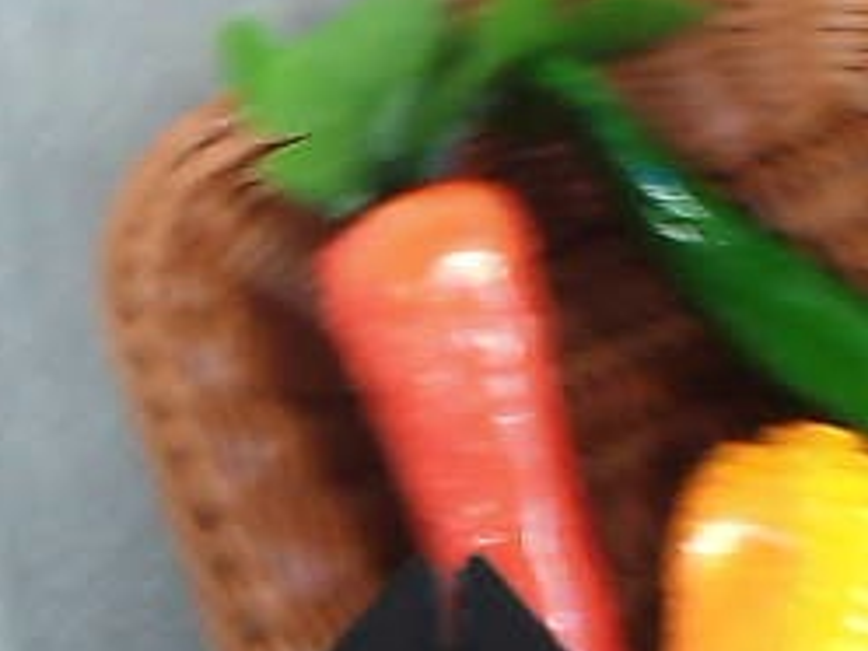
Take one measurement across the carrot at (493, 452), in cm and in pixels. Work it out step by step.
Real size ≈ 3.3 cm
Edges: (392, 474), (573, 435)
Size in pixels = √((573 − 392)² + (474 − 435)²) = 185 px
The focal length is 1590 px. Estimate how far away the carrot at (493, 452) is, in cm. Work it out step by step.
Depth = focal length × real size / size in pixels = 1590 × 3.3 / 185 = 28.4 cm
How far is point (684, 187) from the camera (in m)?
0.30
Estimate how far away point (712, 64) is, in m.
0.32
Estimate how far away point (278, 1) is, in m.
0.39
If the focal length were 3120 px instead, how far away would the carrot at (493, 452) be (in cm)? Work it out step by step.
Depth = focal length × real size / size in pixels = 3120 × 3.3 / 185 = 55.7 cm
